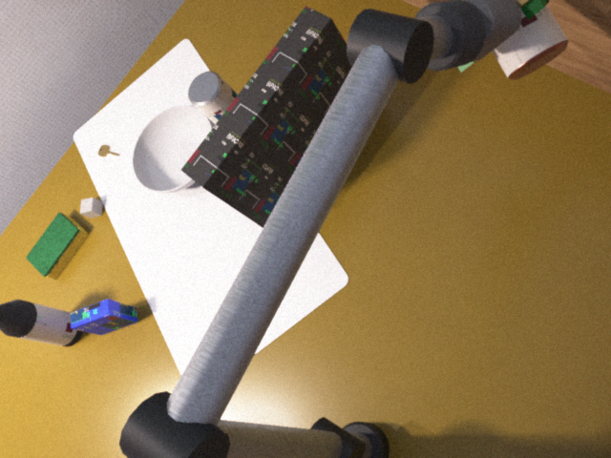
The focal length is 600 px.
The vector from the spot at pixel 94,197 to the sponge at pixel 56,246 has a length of 0.119 meters.
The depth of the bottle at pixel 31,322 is 1.012 meters.
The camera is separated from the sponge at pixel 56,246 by 1.165 meters.
